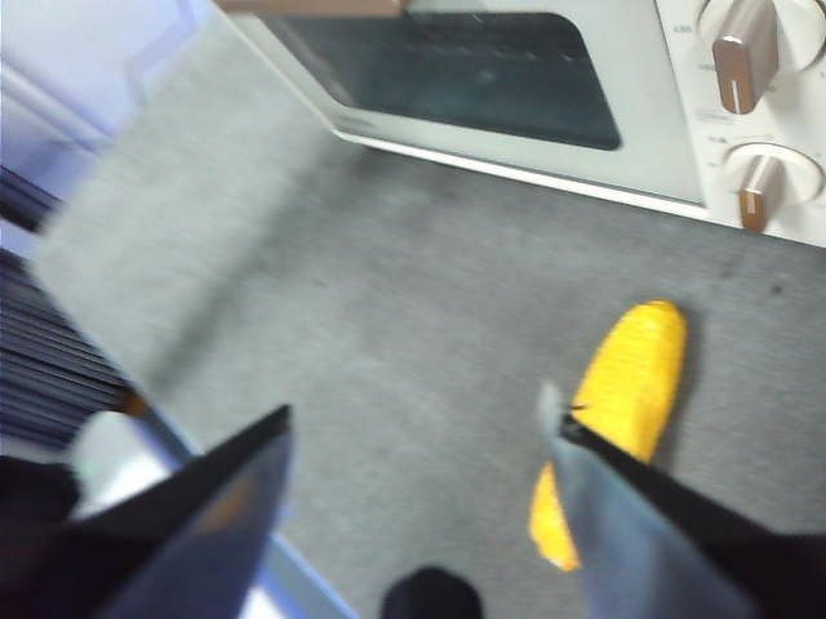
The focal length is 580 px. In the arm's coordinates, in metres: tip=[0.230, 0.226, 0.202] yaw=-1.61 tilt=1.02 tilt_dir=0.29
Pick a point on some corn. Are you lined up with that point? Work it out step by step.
Corn: pixel (633, 387)
Spot straight below the gripper: (602, 554)
Gap right in the image: about 0.031 m
Gap up in the image: about 0.066 m
Image right, in the arm's axes = (cos(yaw), sin(yaw)) = (cos(-1.61), sin(-1.61)) = (-0.039, -0.999)
Image up, in the arm's axes = (-sin(yaw), cos(yaw)) = (0.999, -0.039)
Move = gap right * image right + gap up * image up = 0.031 * (-0.039, -0.999) + 0.066 * (0.999, -0.039) = (0.065, -0.034) m
Target = tip + move = (0.230, 0.226) + (0.065, -0.034) = (0.295, 0.192) m
Length of the move = sqrt(0.065^2 + (-0.034)^2) = 0.073 m
Lined up (within 0.02 m)? 0.073 >= 0.02, so no
